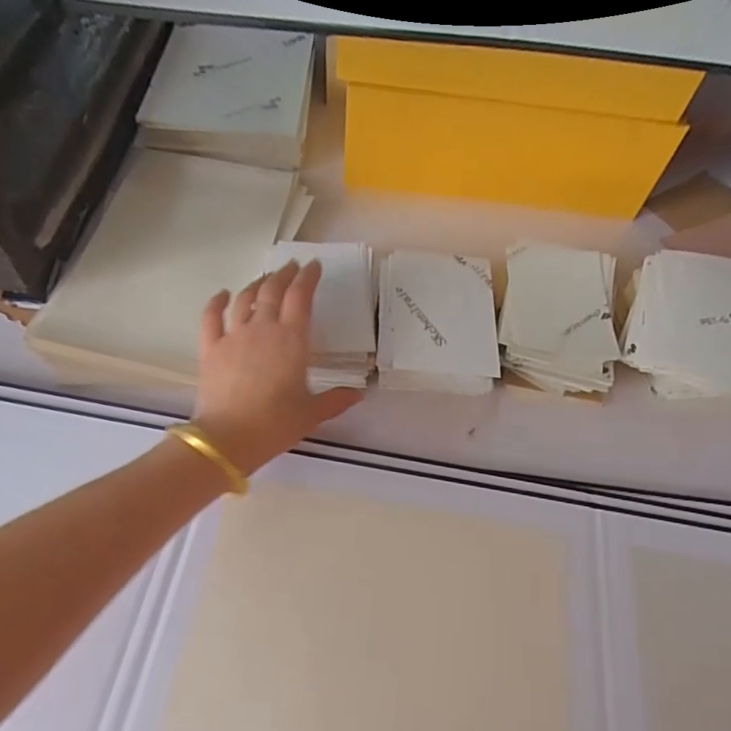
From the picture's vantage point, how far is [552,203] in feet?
1.91

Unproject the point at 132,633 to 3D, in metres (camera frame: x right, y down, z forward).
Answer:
(-0.139, 0.160, 0.346)

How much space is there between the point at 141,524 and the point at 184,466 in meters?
0.04

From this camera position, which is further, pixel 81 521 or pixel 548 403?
pixel 548 403

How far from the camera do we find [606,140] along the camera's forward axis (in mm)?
540

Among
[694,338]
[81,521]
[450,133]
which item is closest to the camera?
[81,521]

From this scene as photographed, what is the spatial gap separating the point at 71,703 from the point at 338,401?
0.23 m

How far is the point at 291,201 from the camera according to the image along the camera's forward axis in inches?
22.22

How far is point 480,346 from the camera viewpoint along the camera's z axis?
0.44m

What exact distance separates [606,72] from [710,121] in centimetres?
19.7

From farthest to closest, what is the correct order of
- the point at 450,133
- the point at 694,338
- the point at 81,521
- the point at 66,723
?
the point at 450,133, the point at 694,338, the point at 66,723, the point at 81,521

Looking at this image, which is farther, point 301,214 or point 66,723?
point 301,214

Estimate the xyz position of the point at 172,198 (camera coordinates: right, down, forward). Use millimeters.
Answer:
(-189, -163, 569)

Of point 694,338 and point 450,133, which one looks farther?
point 450,133

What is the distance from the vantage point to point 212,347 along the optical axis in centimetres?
38.9

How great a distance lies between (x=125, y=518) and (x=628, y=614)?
0.31m

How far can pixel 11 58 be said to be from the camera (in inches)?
21.60

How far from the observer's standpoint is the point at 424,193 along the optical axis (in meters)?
0.59

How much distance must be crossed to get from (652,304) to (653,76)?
0.656 ft

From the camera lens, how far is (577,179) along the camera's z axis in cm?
56.5

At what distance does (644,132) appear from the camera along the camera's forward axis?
527 millimetres

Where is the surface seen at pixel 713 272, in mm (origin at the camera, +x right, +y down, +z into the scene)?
(286, -77, 479)

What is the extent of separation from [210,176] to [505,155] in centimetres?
29.4
